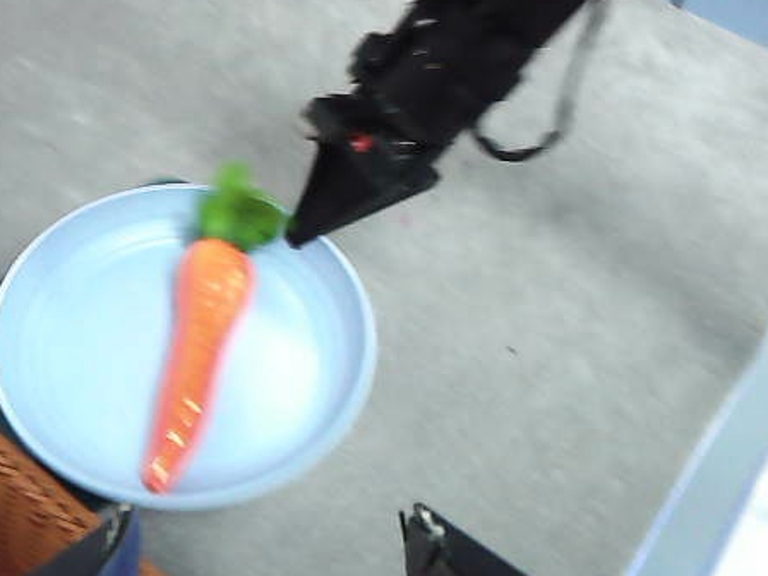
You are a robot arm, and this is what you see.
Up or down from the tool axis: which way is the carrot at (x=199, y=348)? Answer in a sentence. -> In the gripper's frame, the vertical direction toward the carrot at (x=199, y=348) is down.
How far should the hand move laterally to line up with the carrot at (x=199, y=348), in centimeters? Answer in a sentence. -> The off-center distance of the carrot at (x=199, y=348) from the gripper centerline is 4.4 centimeters left.
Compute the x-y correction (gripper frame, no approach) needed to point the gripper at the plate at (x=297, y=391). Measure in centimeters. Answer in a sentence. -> In the gripper's frame, pointing the fingers straight at the plate at (x=297, y=391) calls for a shift of 1.4 centimeters right and 10.5 centimeters down.
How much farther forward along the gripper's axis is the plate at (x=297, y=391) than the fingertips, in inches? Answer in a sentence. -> The gripper's remaining advance to be level with the plate at (x=297, y=391) is 12.9 inches.
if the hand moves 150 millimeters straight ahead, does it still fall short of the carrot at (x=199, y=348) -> Yep.
